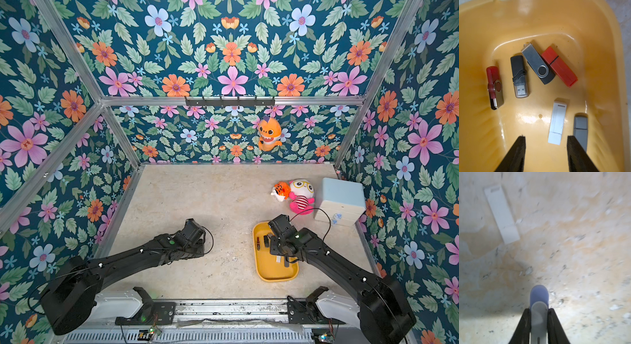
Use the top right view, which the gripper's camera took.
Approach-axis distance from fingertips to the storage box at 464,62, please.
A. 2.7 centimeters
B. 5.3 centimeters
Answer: B
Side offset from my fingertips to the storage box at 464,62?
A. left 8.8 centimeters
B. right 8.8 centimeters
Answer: A
